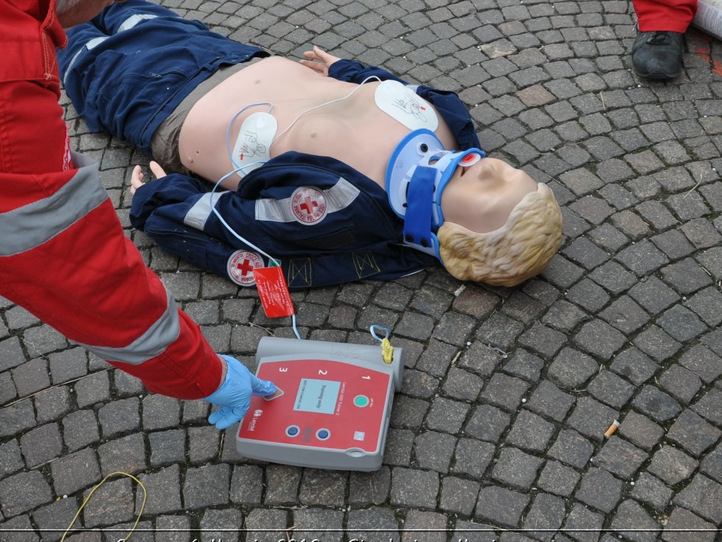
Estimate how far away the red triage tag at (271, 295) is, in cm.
309.6
